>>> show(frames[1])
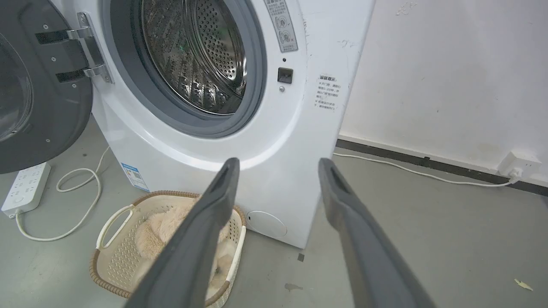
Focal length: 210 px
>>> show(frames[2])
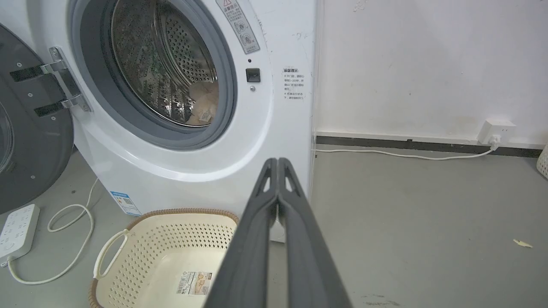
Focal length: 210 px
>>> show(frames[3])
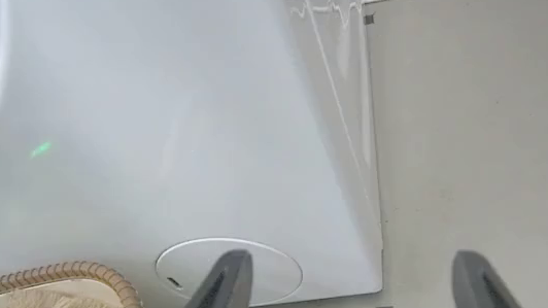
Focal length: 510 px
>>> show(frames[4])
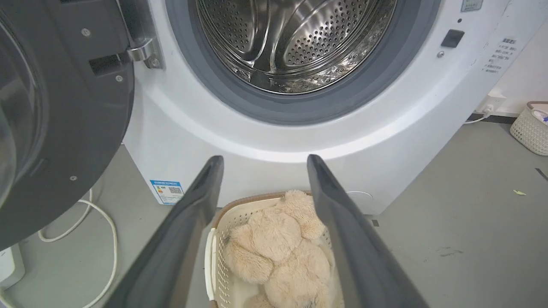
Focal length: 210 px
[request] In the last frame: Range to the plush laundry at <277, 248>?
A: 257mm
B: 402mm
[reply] B
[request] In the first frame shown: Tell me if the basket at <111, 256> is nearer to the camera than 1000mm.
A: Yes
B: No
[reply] A
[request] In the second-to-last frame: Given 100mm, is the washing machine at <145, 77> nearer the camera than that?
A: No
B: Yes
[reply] A
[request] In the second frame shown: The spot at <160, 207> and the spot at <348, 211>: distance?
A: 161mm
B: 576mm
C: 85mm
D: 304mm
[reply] B
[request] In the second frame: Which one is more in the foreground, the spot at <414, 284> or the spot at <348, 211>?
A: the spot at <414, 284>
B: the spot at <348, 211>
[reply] A
